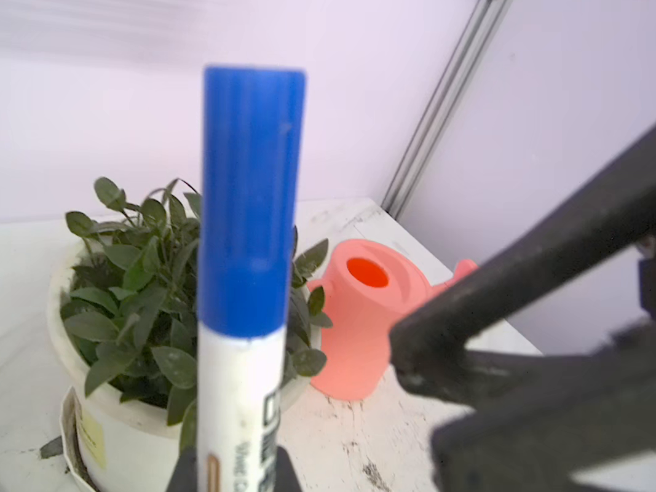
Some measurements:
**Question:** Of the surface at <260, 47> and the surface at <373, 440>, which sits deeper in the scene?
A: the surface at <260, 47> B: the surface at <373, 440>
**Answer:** A: the surface at <260, 47>

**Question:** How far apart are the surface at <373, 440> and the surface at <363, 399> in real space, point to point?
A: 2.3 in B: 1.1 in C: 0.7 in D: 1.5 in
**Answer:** D: 1.5 in

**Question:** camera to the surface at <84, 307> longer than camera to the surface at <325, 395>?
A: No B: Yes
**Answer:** A: No

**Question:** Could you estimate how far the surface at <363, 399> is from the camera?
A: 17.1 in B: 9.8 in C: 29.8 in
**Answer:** A: 17.1 in

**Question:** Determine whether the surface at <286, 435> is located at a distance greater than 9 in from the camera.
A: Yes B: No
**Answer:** A: Yes

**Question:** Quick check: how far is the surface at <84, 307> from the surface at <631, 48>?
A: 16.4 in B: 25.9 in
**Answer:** B: 25.9 in

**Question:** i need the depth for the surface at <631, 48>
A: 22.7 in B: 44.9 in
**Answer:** A: 22.7 in

